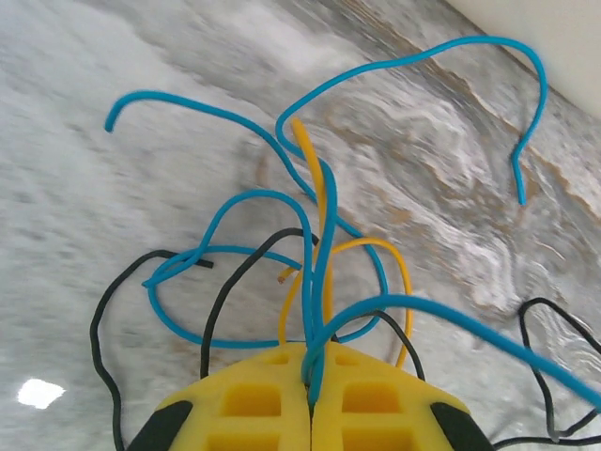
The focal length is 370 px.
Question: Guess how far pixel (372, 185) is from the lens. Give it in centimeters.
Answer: roughly 11.3 cm

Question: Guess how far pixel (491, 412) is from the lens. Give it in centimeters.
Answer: roughly 12.3 cm

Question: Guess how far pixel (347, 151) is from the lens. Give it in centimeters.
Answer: roughly 11.1 cm

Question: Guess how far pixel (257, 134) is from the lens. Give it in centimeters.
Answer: roughly 10.5 cm

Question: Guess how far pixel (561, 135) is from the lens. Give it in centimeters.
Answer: roughly 12.8 cm

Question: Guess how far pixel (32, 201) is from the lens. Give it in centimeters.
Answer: roughly 9.3 cm

